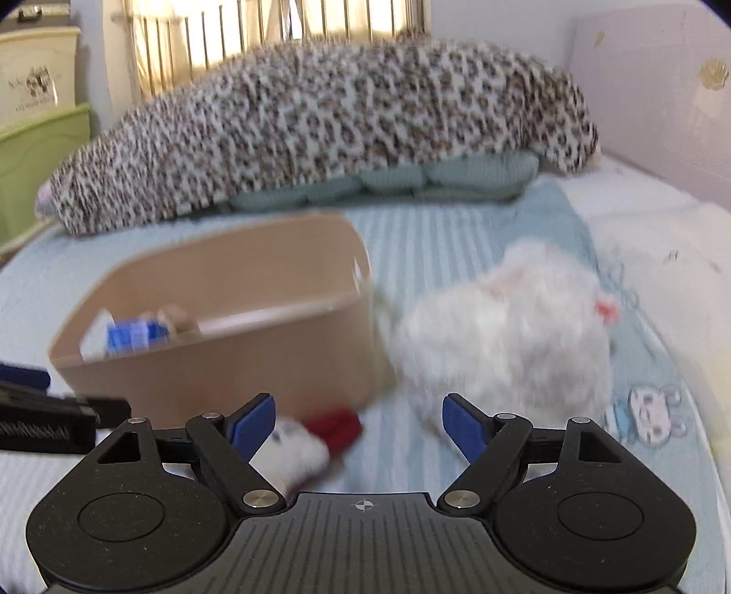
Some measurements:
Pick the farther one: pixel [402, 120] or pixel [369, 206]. pixel [369, 206]
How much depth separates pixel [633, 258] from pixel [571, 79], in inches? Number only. 3.9
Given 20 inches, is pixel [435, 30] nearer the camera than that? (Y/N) N
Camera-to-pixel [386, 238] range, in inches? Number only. 20.9
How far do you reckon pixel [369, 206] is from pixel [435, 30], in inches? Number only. 34.7
